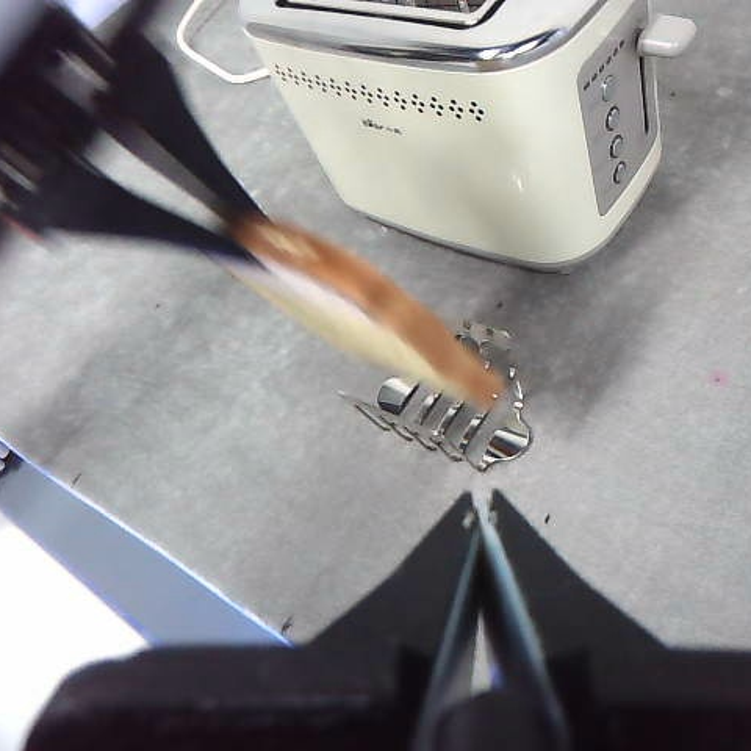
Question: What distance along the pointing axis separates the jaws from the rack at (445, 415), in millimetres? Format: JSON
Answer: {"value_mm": 312}

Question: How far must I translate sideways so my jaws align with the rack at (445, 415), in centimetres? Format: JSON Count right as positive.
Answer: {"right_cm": -2.4}

